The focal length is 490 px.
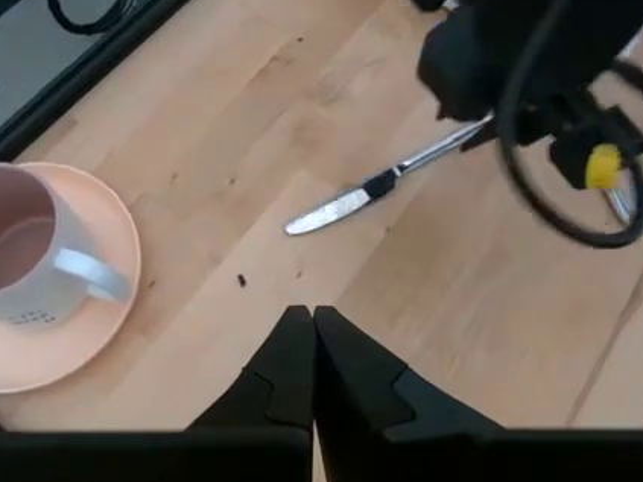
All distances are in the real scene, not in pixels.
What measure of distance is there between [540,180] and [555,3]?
0.277 m

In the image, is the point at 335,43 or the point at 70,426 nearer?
the point at 70,426

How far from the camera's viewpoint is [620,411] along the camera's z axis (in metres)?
0.392

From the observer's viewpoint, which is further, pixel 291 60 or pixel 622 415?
pixel 291 60

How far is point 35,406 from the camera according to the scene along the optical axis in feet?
1.120

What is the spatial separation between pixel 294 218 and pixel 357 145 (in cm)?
9.4

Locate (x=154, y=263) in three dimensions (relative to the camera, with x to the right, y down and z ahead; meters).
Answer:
(-0.137, 0.019, 0.392)

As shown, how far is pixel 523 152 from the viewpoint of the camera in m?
0.469

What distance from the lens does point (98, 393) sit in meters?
0.350

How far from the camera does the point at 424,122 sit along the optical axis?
47.0 cm

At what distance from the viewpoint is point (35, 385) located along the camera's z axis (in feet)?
1.097

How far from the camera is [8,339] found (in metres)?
0.351

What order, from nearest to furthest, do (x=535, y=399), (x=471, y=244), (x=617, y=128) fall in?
(x=617, y=128) → (x=535, y=399) → (x=471, y=244)

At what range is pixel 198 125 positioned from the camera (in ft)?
1.453

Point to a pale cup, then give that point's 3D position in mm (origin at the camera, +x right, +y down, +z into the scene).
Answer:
(6, 251), at (-252, 8, 368)

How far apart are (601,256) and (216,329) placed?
326 mm

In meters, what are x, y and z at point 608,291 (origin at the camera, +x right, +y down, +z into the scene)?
(0.233, 0.041, 0.428)

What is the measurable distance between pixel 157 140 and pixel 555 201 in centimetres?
35.6
